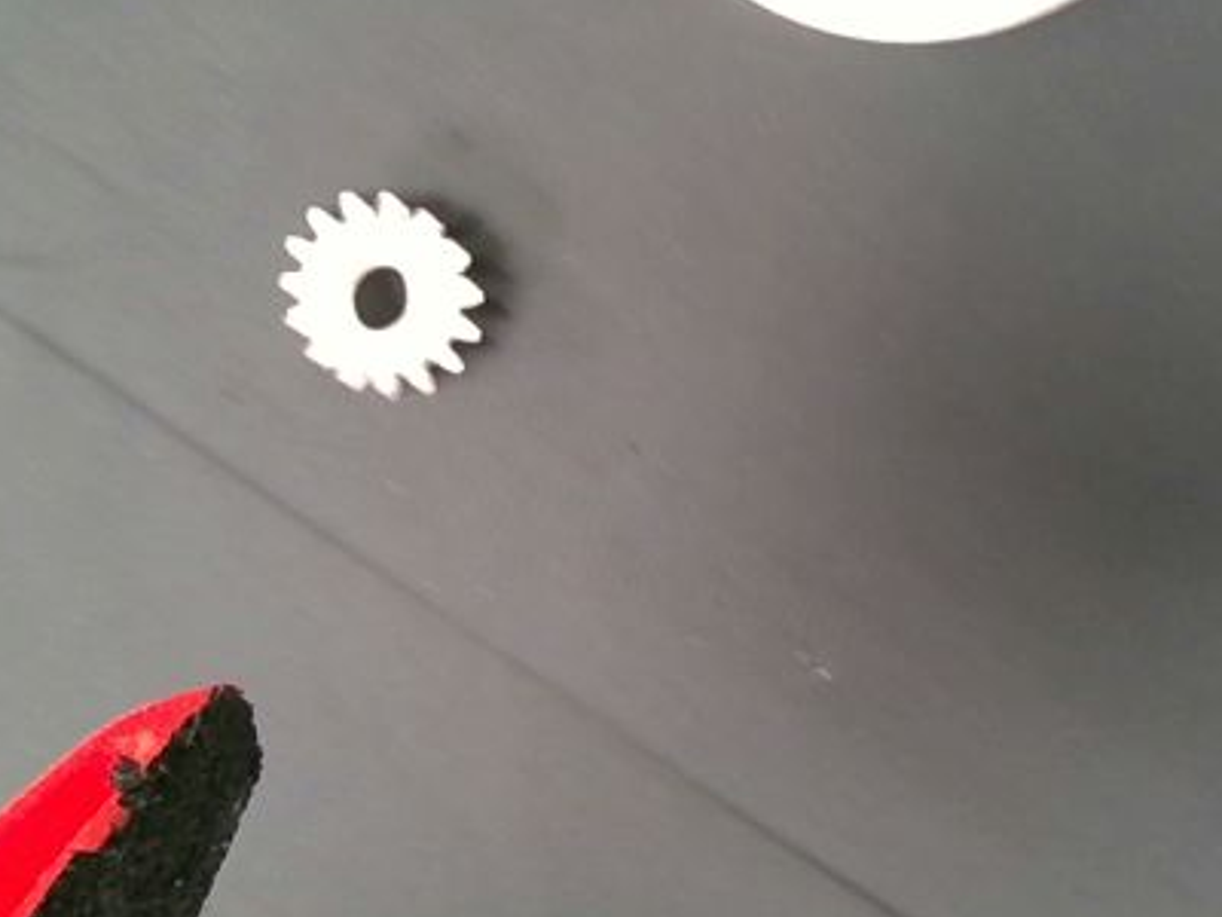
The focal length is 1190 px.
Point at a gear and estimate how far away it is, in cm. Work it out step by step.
Location: (380, 285)
Opposite edges: (307, 236), (459, 355)
Size in pixels = sqrt((459 - 307)**2 + (355 - 236)**2) = 193 px
Actual size ~ 3.9 cm
Depth = focal length * actual size / size in pixels = 1190 * 3.9 / 193 = 24.0 cm
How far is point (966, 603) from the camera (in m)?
0.272
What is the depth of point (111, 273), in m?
0.277
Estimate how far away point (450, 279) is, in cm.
24.4
